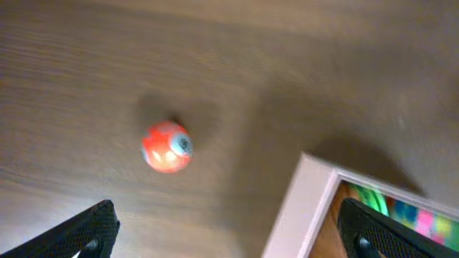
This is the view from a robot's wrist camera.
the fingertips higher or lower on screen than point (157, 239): higher
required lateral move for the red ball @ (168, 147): left
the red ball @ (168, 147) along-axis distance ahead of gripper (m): 0.159
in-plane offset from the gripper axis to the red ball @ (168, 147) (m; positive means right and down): -0.070, 0.063
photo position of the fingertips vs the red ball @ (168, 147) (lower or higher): lower
